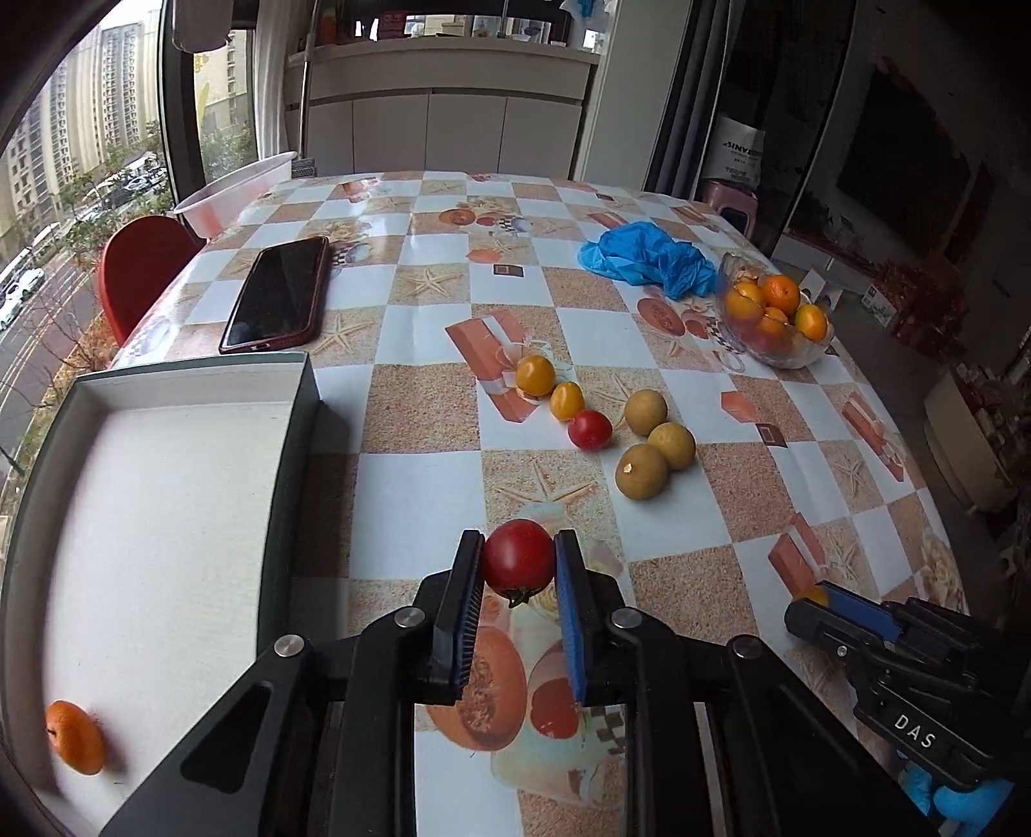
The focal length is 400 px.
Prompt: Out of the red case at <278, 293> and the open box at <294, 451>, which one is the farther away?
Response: For the red case at <278, 293> versus the open box at <294, 451>, the deeper object is the red case.

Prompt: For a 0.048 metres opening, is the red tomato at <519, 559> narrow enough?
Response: yes

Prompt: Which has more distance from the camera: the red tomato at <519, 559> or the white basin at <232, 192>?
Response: As for the white basin at <232, 192> and the red tomato at <519, 559>, the farther away is the white basin.

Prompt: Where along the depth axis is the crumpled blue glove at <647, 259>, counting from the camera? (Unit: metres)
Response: The camera's distance to the crumpled blue glove at <647, 259> comes out to 0.320 metres.

